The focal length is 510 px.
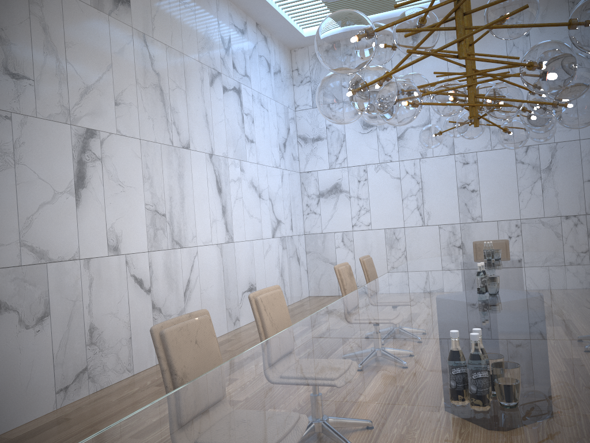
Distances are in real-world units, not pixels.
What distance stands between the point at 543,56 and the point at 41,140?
390cm

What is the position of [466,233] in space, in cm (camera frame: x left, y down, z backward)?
(-308, 22, -918)

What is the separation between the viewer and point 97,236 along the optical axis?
16.2 feet

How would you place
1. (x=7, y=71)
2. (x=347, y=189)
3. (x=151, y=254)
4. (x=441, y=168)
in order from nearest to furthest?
(x=7, y=71)
(x=151, y=254)
(x=441, y=168)
(x=347, y=189)

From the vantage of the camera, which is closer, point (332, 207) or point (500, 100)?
point (500, 100)

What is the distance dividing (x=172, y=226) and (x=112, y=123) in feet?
4.70

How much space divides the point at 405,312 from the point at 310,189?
24.0 ft

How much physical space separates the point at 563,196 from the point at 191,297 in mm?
6381

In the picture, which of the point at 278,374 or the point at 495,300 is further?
the point at 495,300

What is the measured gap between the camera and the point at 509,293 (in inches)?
136

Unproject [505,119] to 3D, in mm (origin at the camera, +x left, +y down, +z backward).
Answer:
(-1562, -754, -3790)

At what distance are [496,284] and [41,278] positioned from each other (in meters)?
3.60

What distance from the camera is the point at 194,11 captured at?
696 cm

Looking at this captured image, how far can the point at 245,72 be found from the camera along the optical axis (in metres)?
8.31

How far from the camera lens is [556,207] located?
8651 millimetres

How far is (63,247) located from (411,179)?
21.7 ft

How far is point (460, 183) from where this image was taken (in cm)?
921

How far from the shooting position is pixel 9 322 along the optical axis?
3996 millimetres

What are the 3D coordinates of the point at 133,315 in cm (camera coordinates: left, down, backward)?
(169, 98, -534)

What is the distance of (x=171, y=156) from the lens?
621cm

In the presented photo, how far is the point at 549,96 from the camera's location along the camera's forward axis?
301 cm

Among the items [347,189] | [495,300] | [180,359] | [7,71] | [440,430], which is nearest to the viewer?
[440,430]

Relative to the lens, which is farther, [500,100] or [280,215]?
[280,215]
